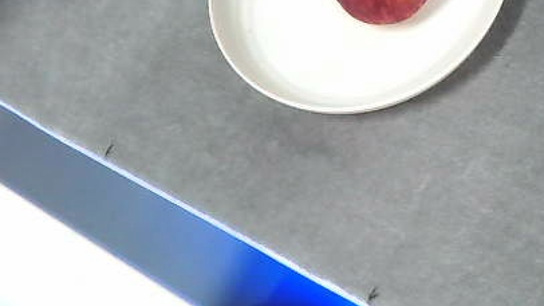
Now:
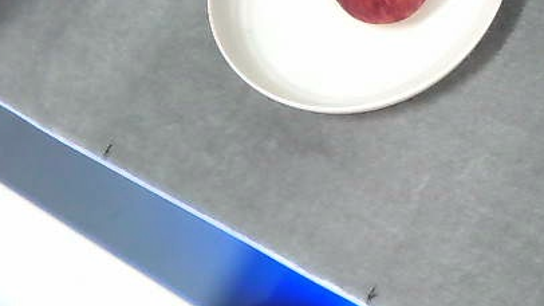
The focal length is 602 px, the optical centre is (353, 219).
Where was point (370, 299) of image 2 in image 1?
[371, 300]
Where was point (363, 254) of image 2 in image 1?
[364, 254]
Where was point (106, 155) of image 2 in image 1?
[107, 155]
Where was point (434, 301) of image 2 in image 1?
[435, 301]
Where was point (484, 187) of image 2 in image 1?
[485, 187]
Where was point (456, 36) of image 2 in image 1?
[456, 37]
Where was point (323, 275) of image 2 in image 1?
[324, 276]
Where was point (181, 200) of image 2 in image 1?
[182, 200]
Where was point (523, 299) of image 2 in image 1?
[523, 300]
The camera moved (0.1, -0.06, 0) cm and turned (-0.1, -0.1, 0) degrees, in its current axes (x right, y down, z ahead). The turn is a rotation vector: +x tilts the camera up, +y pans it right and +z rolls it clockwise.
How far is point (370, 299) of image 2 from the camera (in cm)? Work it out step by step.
Same point in image 1: (371, 300)
Lens distortion: small
Corrected for the turn = (371, 300) rotated by (0.1, 0.1, 0) degrees = (372, 299)
Disparity in x = 372 - 370 = 2 px, too small to triangulate
Estimated depth ≈ 35.5 cm
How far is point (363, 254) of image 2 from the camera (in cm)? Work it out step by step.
Same point in image 1: (364, 254)
Lens distortion: small
Corrected for the turn = (364, 254) rotated by (0.1, 0.1, 0) degrees = (365, 253)
Disparity in x = 365 - 363 = 2 px, too small to triangulate
Estimated depth ≈ 36.3 cm
